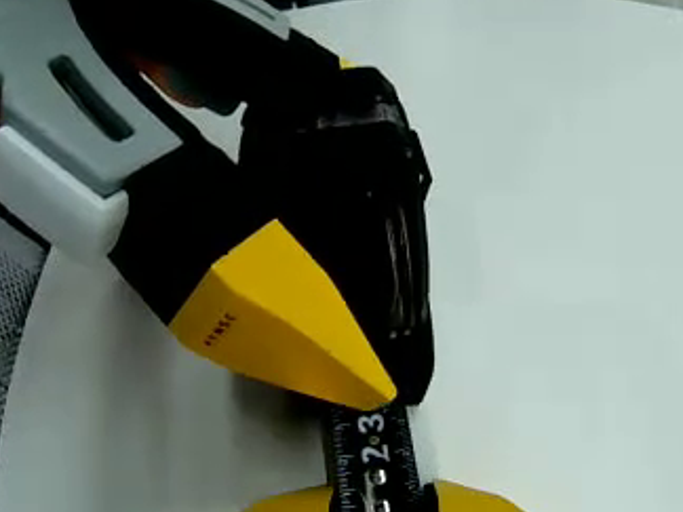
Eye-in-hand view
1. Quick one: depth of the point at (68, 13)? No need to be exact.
About 0.09m.
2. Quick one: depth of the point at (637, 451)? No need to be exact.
About 0.12m.
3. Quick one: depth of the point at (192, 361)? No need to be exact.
About 0.17m.
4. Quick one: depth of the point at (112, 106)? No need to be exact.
About 0.08m.
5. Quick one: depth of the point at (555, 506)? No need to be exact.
About 0.11m.
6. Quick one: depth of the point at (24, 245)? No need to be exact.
About 0.22m.
